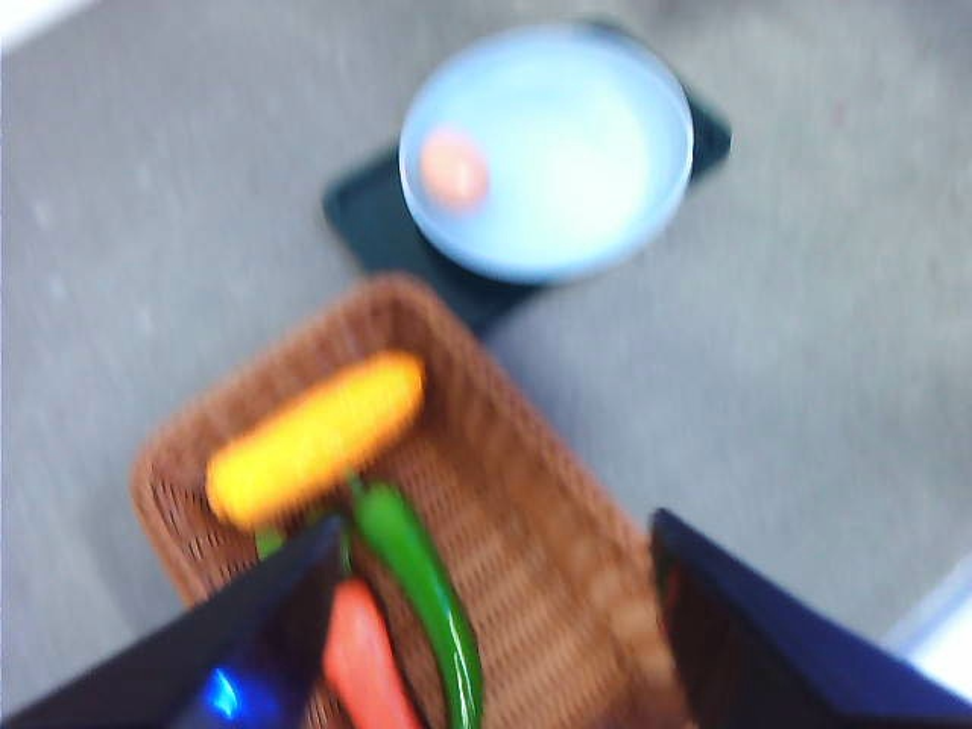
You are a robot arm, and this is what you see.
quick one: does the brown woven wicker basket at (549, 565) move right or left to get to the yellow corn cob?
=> left
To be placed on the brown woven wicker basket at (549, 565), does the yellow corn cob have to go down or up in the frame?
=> down
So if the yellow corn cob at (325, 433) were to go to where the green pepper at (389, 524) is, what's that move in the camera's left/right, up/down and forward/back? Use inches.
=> right by 1.5, down by 1.9, back by 0.5
